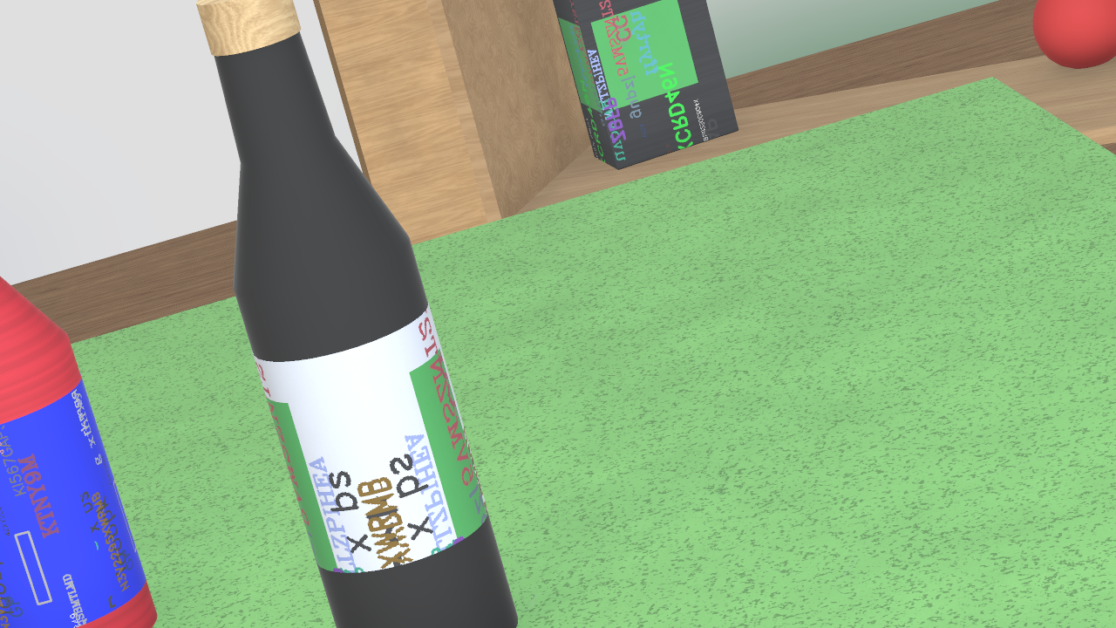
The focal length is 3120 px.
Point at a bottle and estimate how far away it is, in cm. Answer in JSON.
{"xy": [348, 351], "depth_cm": 100.0}
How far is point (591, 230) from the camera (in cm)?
153.1
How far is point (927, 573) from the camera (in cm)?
100.3
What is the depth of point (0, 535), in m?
1.11
